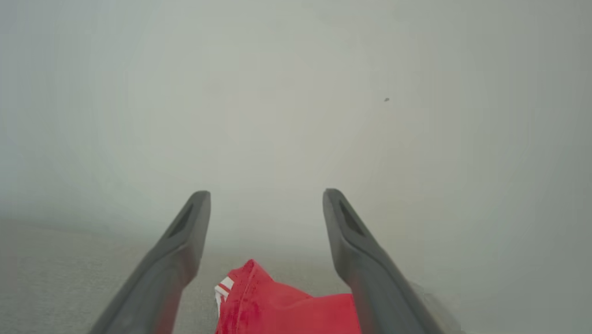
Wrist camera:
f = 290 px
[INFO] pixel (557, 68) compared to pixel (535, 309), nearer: Pixel (557, 68)
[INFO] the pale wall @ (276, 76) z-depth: 38.8 centimeters
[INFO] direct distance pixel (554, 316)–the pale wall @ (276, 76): 77.3 centimeters
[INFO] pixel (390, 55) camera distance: 38.9 centimeters
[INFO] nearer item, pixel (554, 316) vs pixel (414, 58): Pixel (414, 58)
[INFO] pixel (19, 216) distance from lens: 43.3 centimeters
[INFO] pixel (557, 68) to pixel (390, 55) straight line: 24.0 centimeters
